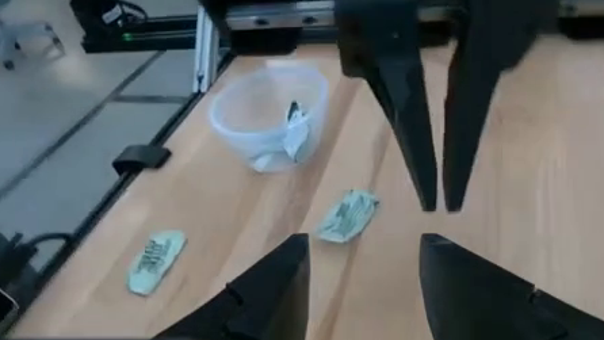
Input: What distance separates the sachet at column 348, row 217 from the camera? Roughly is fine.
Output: around 322 millimetres
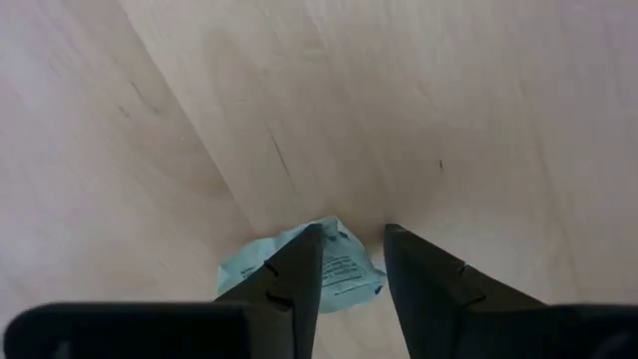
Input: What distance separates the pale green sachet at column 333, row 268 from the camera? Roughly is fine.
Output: around 114 millimetres
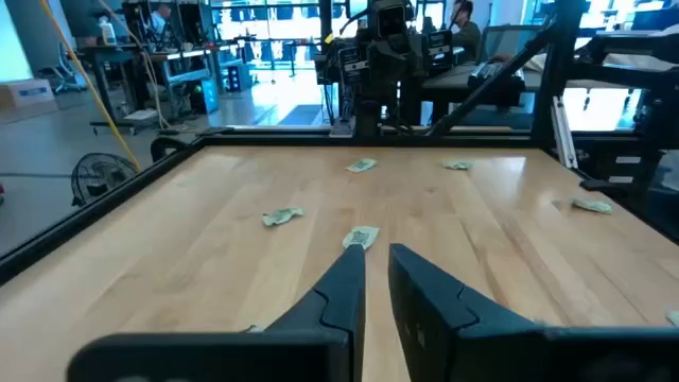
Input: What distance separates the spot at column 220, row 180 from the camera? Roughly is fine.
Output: around 581 millimetres
